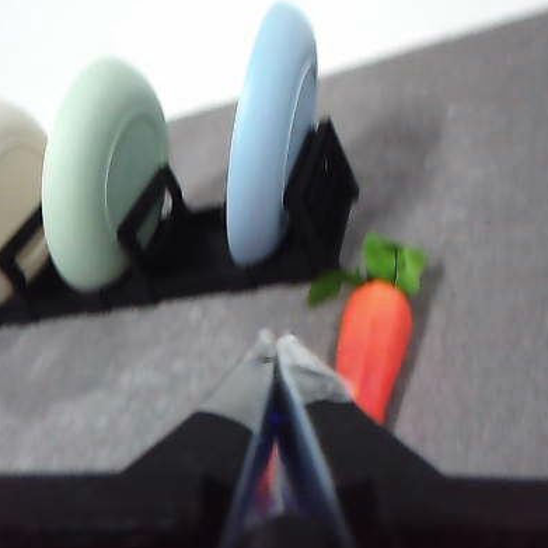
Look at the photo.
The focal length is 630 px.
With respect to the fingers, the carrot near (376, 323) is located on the right.
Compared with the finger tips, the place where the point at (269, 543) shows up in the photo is lower.
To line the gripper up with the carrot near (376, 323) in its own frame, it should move 0.06 meters right and 0.11 meters down.
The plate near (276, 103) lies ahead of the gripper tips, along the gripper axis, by 0.28 meters.
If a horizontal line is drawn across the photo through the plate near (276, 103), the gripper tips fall below it.
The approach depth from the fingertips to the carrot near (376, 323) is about 0.21 meters.
